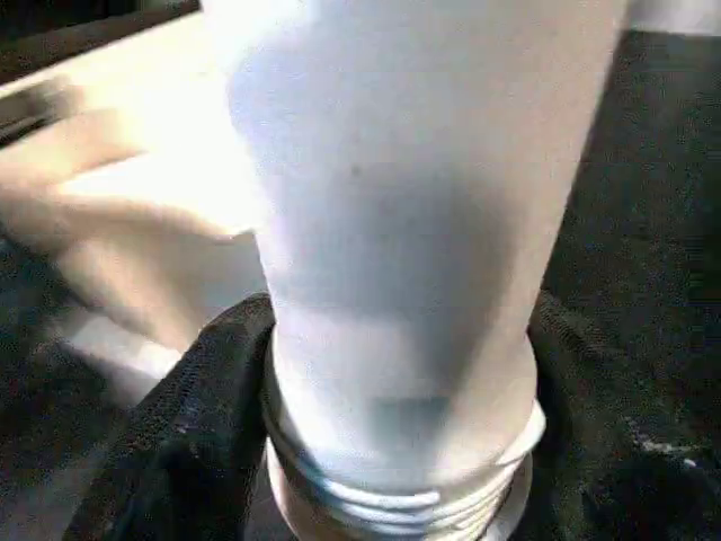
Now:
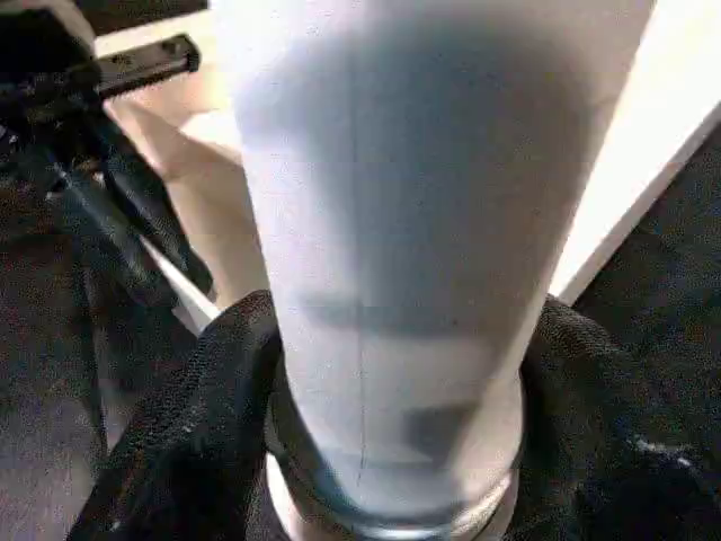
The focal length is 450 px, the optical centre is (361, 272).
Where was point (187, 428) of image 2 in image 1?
on the gripper
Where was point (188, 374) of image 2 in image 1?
on the gripper
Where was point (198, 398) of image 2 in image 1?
on the gripper
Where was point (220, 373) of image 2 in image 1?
on the gripper
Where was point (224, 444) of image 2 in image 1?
on the gripper
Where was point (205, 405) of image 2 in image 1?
on the gripper
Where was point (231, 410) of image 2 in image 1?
on the gripper
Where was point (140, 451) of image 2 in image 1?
on the gripper
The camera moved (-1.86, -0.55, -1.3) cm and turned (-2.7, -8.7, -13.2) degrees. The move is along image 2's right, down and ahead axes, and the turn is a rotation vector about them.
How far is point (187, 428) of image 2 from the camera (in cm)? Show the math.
Same point in image 1: it moves with the camera, so can't triangulate
Estimated depth ≈ 6.2 cm
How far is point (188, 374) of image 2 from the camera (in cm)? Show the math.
Same point in image 1: it moves with the camera, so can't triangulate
Estimated depth ≈ 7.1 cm
